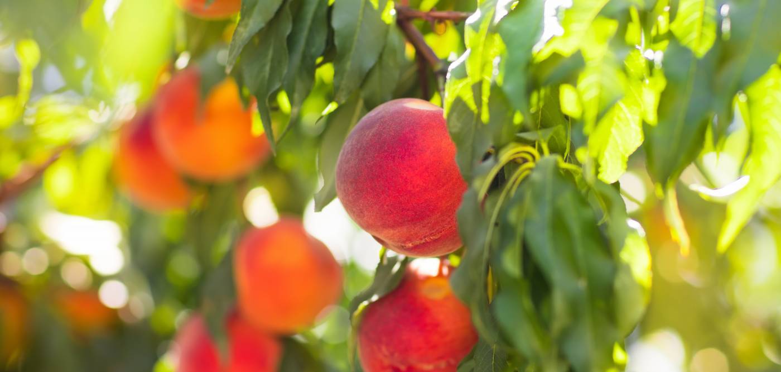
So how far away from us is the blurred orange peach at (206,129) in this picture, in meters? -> 0.767
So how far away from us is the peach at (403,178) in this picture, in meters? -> 0.502
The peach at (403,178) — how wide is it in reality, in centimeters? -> 6.6
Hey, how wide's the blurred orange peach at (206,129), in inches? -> 3.1
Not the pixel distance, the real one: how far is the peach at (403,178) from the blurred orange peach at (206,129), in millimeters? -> 293
